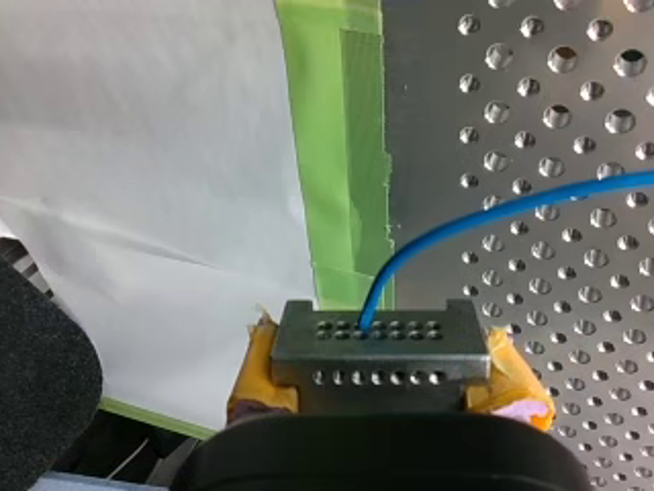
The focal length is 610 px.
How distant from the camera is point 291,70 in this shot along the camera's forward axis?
24.2 cm

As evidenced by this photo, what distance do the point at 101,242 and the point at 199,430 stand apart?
192mm

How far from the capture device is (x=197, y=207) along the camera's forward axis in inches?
13.14

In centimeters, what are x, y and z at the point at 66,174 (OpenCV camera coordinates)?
(-15.4, -4.2, 38.0)

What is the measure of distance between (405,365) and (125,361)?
1.392 feet

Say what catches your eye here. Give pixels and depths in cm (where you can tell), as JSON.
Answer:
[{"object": "blue cable", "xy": [565, 191]}, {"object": "perforated table", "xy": [648, 338], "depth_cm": 25.3}]

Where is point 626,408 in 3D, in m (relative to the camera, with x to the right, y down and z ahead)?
(0.144, 0.078, 0.286)

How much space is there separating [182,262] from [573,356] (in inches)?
8.93

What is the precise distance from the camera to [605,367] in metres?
0.274

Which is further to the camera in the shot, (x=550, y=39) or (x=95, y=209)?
(x=95, y=209)

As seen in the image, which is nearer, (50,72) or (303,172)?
(303,172)

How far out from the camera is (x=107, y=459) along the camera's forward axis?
2.863 feet

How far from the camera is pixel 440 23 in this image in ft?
0.672

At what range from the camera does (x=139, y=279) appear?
0.415 metres

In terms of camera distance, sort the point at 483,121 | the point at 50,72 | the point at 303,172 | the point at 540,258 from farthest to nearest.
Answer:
the point at 50,72 → the point at 303,172 → the point at 540,258 → the point at 483,121

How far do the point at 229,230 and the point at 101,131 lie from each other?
0.085 metres

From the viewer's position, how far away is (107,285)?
443 millimetres

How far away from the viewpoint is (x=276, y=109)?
261 millimetres
